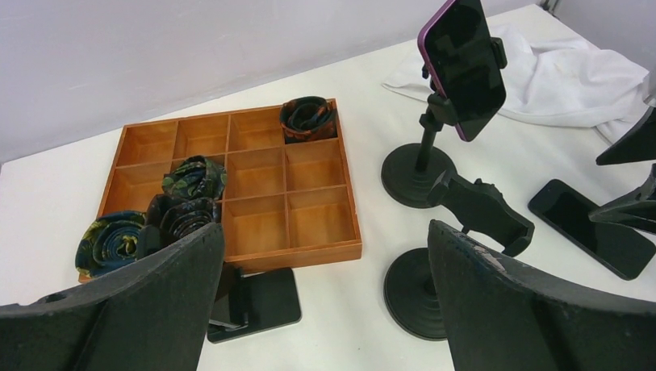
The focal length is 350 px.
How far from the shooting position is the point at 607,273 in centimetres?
43.0

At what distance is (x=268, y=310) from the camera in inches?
16.65

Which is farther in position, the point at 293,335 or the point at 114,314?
the point at 293,335

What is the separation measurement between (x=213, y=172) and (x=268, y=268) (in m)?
0.148

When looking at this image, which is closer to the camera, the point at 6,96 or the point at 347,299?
the point at 347,299

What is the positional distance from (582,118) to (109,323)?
67.0 cm

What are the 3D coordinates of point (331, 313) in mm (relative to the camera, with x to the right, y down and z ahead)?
(4, 156, 424)

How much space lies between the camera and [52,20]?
0.480m

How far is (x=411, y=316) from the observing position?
40.2 centimetres

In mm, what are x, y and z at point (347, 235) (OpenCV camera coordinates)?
(26, 69, 474)

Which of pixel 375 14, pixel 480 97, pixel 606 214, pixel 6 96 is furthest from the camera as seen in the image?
pixel 375 14

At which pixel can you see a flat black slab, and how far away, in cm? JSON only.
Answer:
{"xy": [256, 302], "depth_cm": 42.9}

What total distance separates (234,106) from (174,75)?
4.40 inches

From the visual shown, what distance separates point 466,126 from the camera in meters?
0.358

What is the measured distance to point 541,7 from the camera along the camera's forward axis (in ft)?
2.615

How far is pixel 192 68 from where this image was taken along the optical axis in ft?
2.007

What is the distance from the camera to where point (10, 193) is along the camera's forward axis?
55.7 cm

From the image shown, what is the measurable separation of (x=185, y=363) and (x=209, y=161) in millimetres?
395
